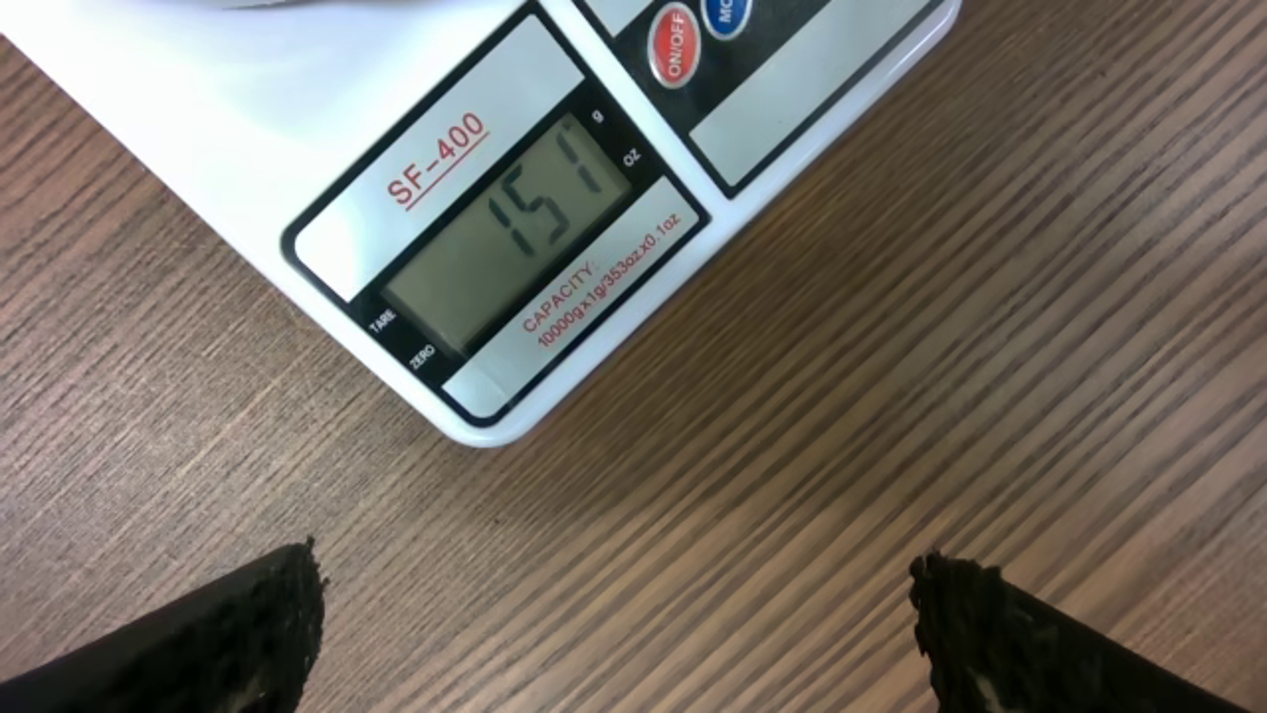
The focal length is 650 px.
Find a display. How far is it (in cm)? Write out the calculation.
Pixel: (535, 210)
Endpoints: (420, 323), (599, 146)
Span in pixels = sqrt((599 - 420)^2 + (323 - 146)^2) = 252 px
Physical span ≈ 5.1 cm
Distance = focal length * physical span / span in pixels = 650 * 5.1 / 252 = 13.2 cm
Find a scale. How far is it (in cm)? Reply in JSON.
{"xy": [478, 165], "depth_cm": 12.5}
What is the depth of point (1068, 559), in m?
0.19
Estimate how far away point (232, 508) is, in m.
0.15
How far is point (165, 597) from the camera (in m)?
0.15
